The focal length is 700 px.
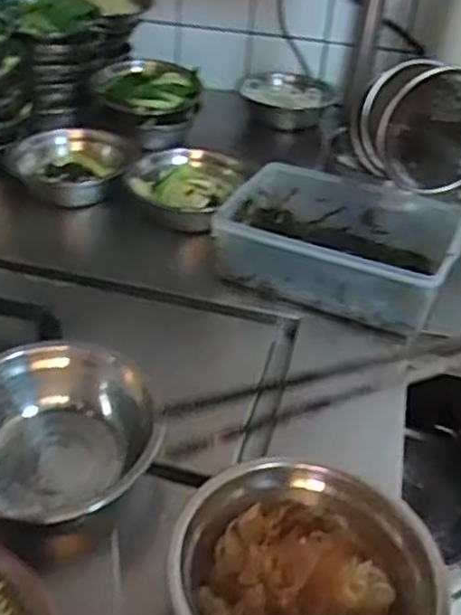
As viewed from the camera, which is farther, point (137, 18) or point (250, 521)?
point (137, 18)

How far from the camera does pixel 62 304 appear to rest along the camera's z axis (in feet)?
2.73

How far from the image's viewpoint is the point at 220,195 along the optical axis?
1008mm

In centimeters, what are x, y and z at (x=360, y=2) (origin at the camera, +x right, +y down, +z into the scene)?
(23.5, -55.3, 124.8)

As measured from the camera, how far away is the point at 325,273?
2.627 ft

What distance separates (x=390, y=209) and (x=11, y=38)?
61.3 cm

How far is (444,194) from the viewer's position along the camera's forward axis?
2.965 feet

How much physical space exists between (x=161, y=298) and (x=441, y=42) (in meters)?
0.80

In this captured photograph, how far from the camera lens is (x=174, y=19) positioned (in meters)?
1.32

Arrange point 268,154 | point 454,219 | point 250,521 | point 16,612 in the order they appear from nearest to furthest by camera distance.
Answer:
point 16,612 < point 250,521 < point 454,219 < point 268,154

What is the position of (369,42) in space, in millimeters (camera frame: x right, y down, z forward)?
(257, -491, 1282)

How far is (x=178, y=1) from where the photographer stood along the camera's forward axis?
4.283ft

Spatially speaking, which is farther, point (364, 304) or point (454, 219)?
point (454, 219)

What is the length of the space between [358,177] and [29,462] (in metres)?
0.55

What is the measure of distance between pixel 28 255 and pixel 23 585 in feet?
1.96

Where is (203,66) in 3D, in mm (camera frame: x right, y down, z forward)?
(-54, -488, 1383)

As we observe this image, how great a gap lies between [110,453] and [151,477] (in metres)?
0.05

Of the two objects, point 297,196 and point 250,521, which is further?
point 297,196

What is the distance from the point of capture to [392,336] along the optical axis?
2.686 ft

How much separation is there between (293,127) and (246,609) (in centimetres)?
91.2

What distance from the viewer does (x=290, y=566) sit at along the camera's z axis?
53.6 centimetres

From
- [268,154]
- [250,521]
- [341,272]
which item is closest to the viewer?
[250,521]

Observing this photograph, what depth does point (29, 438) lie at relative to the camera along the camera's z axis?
2.101ft
